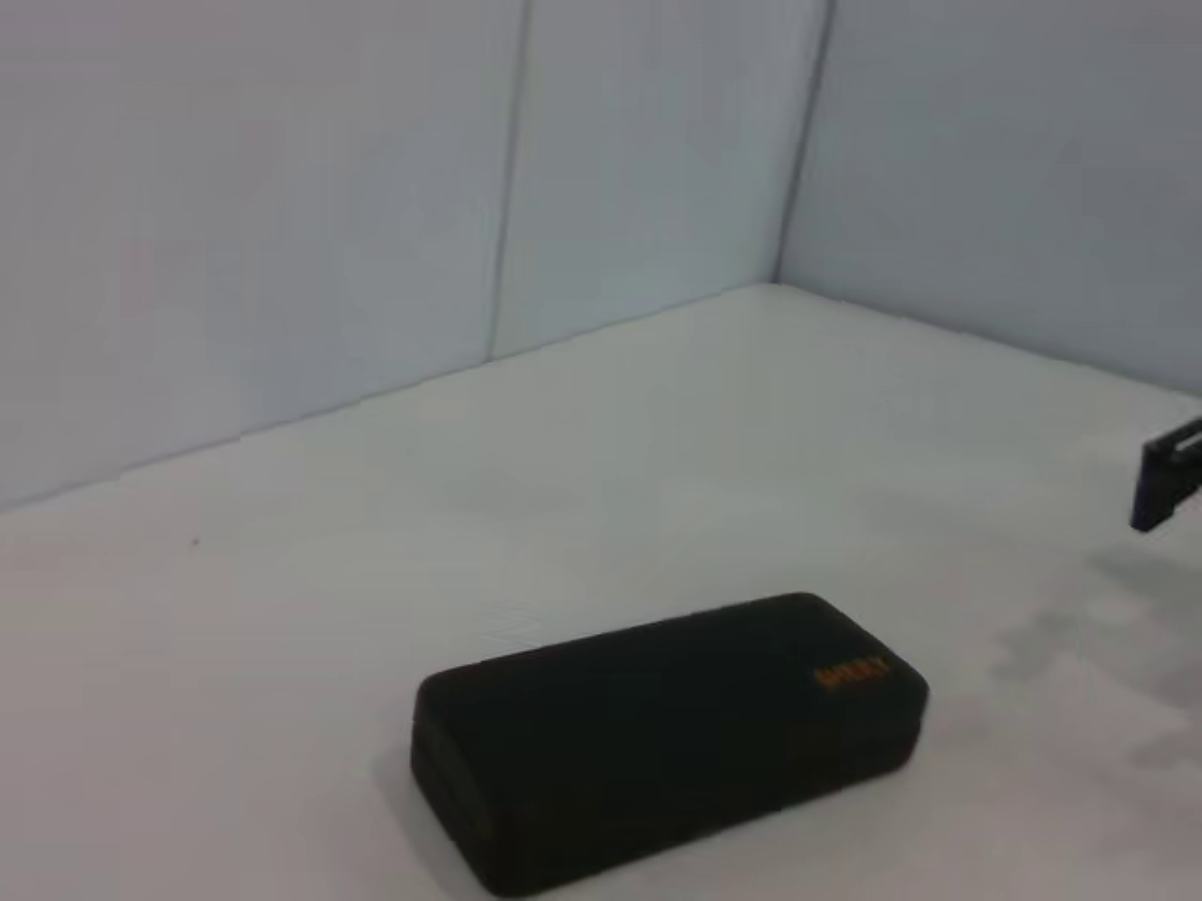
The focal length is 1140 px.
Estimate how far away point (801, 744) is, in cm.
35.1
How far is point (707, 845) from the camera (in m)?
0.34
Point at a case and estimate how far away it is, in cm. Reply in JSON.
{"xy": [667, 736], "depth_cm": 33.9}
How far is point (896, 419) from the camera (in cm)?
71.2
